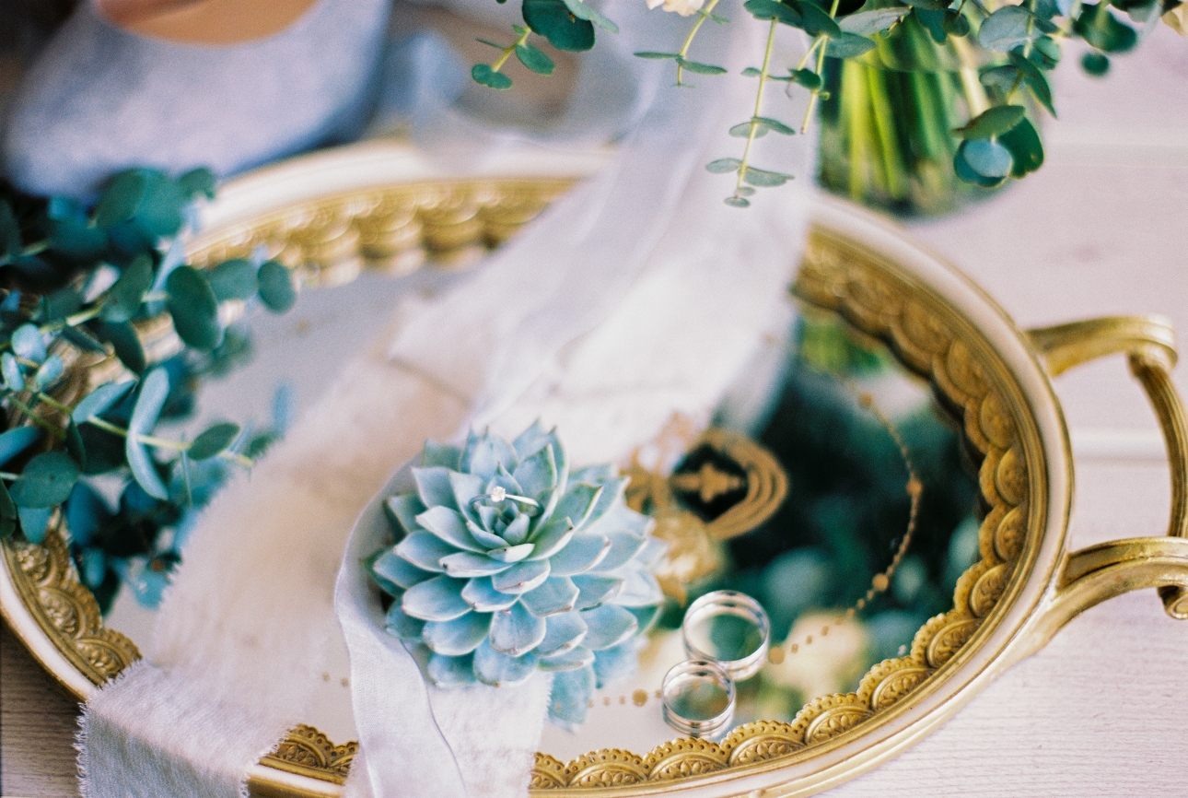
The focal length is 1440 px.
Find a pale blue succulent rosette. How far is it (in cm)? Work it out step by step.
Pixel: (519, 569)
Opposite edges: (396, 495), (635, 647)
Apparent size = √((635 − 396)² + (647 − 495)²) = 283 px
Physical size ≈ 7.1 cm
Distance = focal length × physical size ÷ apparent size = 1440 × 7.1 ÷ 283 = 36.1 cm
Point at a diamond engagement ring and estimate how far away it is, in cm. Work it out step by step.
Pixel: (503, 498)
Opposite edges: (471, 498), (540, 503)
Apparent size = √((540 − 471)² + (503 − 498)²) = 69 px
Physical size ≈ 1.7 cm
Distance = focal length × physical size ÷ apparent size = 1440 × 1.7 ÷ 69 = 35.5 cm
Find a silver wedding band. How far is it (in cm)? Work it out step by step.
Pixel: (720, 610)
Opposite edges: (693, 603), (762, 660)
Apparent size = √((762 − 693)² + (660 − 603)²) = 89 px
Physical size ≈ 2.5 cm
Distance = focal length × physical size ÷ apparent size = 1440 × 2.5 ÷ 89 = 40.4 cm
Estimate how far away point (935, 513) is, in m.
0.421
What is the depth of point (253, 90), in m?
0.516
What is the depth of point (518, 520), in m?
0.354
